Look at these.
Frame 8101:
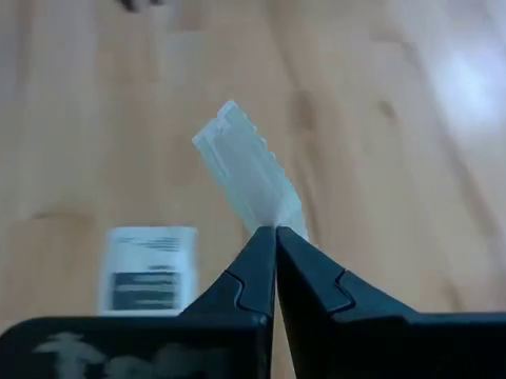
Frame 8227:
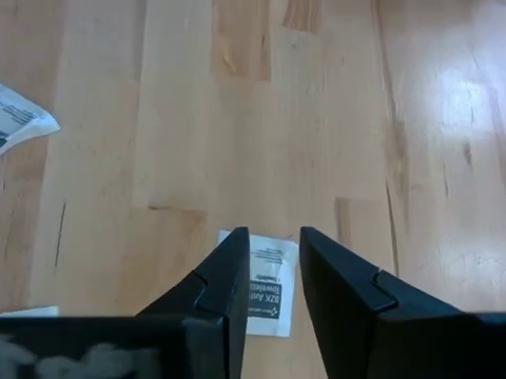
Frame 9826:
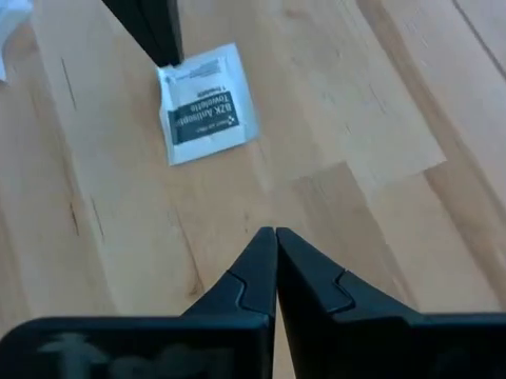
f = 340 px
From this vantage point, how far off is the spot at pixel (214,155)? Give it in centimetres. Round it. 18 centimeters
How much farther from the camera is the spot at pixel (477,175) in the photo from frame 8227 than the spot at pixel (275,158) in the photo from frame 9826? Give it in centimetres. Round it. 11 centimeters
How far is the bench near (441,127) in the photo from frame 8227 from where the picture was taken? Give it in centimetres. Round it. 28 centimeters
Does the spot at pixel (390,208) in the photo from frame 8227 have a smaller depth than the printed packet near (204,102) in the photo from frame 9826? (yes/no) no
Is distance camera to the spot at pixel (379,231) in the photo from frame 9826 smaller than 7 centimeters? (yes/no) no
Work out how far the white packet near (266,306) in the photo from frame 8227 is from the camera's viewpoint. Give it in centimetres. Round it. 20 centimeters
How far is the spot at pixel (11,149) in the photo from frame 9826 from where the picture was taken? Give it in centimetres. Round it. 19 centimeters
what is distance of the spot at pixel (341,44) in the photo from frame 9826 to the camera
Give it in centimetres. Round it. 18 centimeters
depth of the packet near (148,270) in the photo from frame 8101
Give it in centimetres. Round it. 20 centimeters
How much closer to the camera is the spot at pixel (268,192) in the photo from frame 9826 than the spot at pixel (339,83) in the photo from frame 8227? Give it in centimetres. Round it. 9 centimeters
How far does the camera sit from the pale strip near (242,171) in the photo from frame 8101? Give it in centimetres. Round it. 11 centimeters
